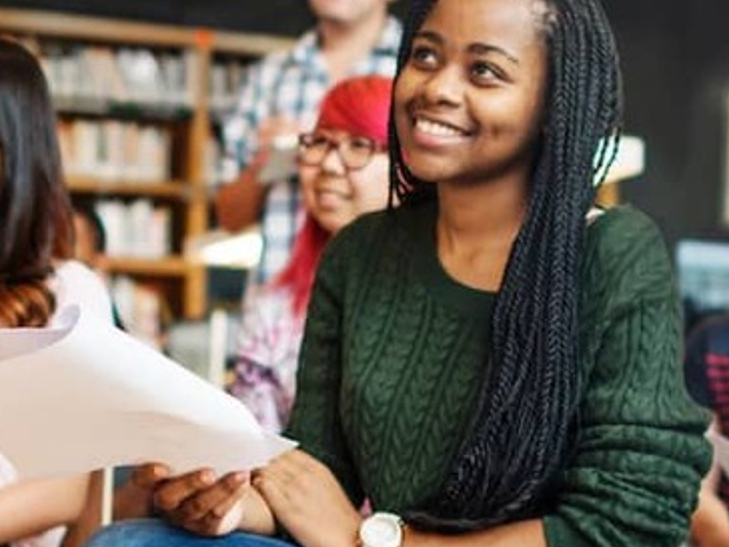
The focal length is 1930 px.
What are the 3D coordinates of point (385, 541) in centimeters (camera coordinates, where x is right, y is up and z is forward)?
(2, -25, 178)

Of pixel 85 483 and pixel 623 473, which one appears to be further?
pixel 85 483

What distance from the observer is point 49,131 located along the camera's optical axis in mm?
2508

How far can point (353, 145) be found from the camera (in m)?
2.72

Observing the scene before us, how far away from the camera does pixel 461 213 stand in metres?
1.92

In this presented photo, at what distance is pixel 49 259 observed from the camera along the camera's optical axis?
245 cm

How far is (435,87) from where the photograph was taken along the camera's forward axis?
73.0 inches

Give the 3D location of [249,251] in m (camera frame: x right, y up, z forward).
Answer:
(-0.23, 0.04, 3.81)

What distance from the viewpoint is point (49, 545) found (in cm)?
235

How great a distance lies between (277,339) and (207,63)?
5412 millimetres

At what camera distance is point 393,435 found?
6.11ft

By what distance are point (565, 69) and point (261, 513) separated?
1.68 ft

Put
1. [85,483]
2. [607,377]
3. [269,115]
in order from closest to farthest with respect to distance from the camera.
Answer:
[607,377], [85,483], [269,115]

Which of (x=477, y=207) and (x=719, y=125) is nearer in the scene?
(x=477, y=207)

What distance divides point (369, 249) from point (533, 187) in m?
0.22

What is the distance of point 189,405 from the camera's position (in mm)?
1524

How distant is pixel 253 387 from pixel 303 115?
1.03 metres

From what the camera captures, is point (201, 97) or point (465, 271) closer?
point (465, 271)

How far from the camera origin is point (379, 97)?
273cm

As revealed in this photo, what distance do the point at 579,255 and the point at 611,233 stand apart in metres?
0.04

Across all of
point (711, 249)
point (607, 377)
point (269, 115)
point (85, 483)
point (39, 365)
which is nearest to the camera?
point (39, 365)

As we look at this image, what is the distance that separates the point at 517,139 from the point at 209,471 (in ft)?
1.47

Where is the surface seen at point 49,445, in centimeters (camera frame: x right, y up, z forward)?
(-27, -15, 163)
